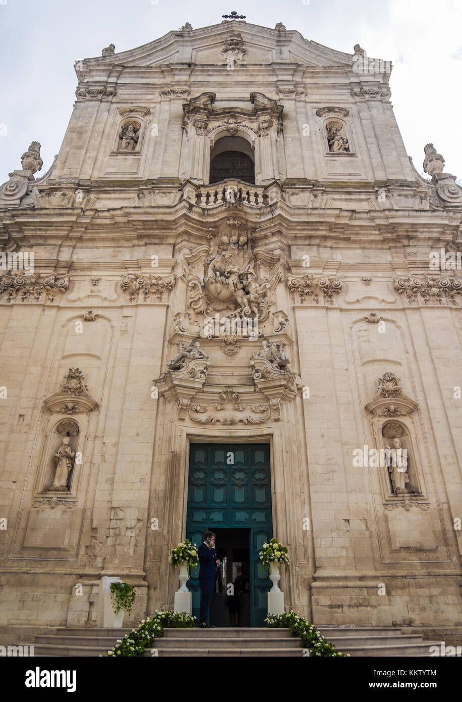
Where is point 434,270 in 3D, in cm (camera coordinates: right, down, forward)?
(543, -214, 1323)

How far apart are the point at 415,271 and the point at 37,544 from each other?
1115cm

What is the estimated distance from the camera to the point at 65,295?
12.9 m

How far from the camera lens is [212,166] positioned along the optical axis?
1691cm

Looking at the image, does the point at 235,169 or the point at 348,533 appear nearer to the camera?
the point at 348,533

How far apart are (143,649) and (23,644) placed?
100 inches

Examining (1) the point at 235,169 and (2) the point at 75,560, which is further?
(1) the point at 235,169

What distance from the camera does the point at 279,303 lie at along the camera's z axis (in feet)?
40.5

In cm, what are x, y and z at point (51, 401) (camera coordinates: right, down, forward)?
(-406, 114, 1116)

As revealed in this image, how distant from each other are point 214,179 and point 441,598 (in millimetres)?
13461

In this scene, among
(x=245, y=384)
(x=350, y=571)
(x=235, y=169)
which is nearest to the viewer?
(x=350, y=571)

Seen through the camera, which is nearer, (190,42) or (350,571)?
(350,571)

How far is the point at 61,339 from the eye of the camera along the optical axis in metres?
12.3

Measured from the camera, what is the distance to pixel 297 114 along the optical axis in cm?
1703

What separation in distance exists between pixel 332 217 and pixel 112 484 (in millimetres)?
8881

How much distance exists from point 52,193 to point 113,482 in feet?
29.6

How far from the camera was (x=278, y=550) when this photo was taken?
8.70 meters

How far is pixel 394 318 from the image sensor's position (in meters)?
12.6

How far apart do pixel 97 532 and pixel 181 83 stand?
50.8 ft

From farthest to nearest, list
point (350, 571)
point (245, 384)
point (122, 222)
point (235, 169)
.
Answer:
point (235, 169)
point (122, 222)
point (245, 384)
point (350, 571)

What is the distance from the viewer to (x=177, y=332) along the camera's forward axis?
1162 centimetres

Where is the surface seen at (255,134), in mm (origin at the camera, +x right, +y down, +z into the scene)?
(809, -7148, 16359)

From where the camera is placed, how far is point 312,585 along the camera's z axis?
9.23m
